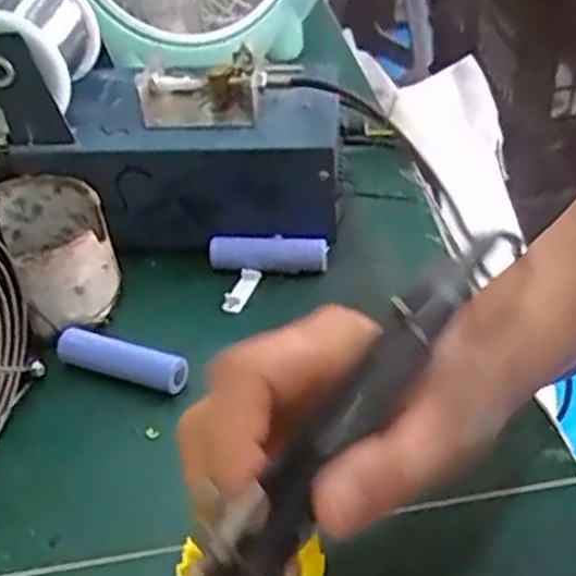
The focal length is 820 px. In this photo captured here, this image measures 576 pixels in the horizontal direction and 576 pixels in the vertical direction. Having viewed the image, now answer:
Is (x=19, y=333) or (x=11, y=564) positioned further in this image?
(x=19, y=333)

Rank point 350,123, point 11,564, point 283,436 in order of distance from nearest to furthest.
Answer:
point 283,436 → point 11,564 → point 350,123

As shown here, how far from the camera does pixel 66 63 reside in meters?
0.476

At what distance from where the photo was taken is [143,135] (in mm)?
459

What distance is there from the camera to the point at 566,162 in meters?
1.391

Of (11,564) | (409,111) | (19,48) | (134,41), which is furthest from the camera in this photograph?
(409,111)

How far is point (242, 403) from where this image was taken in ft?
0.757

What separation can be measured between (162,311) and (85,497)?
0.122 m

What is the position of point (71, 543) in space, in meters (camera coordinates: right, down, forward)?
(-0.089, 0.105, 0.333)

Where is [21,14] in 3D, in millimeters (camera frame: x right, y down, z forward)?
(-138, -141, 440)

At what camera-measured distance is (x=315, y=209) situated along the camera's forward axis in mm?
460

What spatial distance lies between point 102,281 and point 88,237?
0.094ft

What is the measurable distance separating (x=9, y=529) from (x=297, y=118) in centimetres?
27.5

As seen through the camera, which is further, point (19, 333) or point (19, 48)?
point (19, 48)

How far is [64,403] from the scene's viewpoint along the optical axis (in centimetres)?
39.4

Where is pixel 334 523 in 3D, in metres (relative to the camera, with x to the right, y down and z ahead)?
(0.013, 0.064, 0.218)

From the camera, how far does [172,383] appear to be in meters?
0.393

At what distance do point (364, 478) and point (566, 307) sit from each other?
0.139 meters

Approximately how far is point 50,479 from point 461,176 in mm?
702

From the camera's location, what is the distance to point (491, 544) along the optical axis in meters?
0.328

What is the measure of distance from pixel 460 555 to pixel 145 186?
0.850 ft

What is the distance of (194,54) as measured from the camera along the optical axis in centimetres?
64.7
